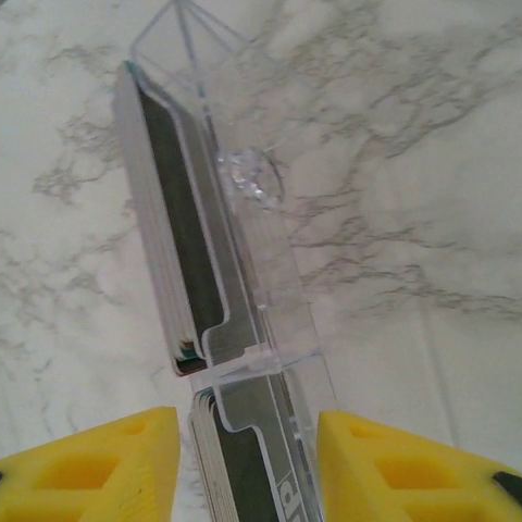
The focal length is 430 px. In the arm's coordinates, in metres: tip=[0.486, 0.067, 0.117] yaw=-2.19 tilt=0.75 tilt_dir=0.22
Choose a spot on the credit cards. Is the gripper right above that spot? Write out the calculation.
Credit cards: pixel (170, 207)
Where the gripper would land: (391, 359)
Offset right in the image ~ -0.032 m
Offset up in the image ~ 0.053 m
Image right, in the arm's axes = (cos(yaw), sin(yaw)) = (cos(-2.19), sin(-2.19)) = (-0.580, -0.814)
Image up, in the arm's axes = (-sin(yaw), cos(yaw)) = (0.814, -0.580)
Move = offset right * image right + offset up * image up = -0.032 * (-0.580, -0.814) + 0.053 * (0.814, -0.580) = (0.062, -0.005) m
Target = tip + move = (0.486, 0.067) + (0.062, -0.005) = (0.548, 0.062) m
Length of the move = sqrt(0.062**2 + (-0.005)**2) = 0.062 m
Lined up (within 0.02 m)? 0.062 >= 0.02, so no
